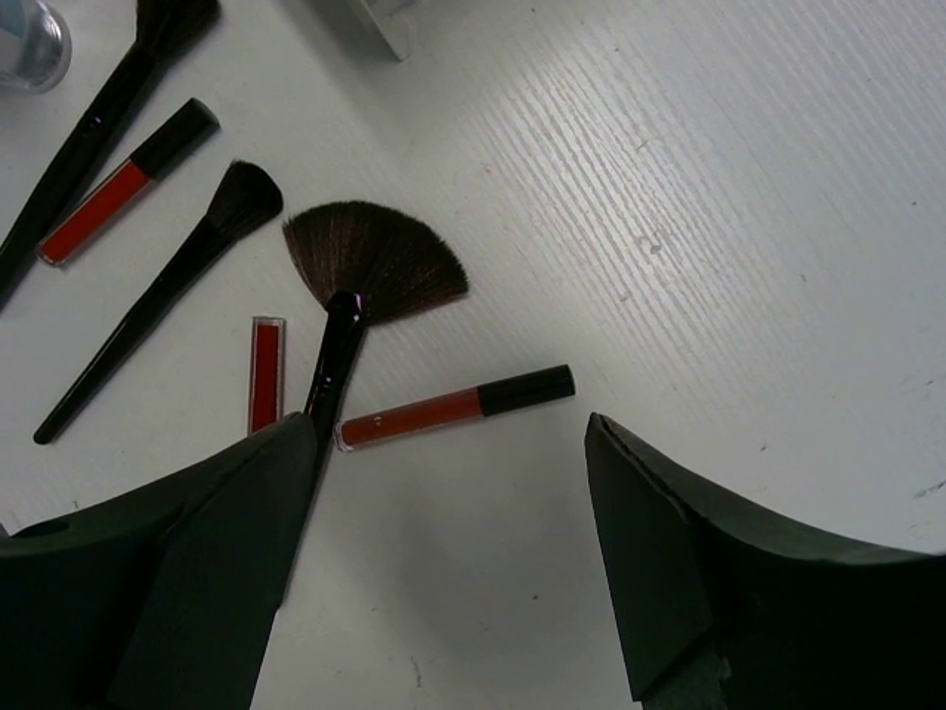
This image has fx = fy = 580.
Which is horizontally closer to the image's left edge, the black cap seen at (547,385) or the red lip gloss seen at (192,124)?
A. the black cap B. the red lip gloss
B
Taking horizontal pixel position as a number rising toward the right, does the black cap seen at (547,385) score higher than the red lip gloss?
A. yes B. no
A
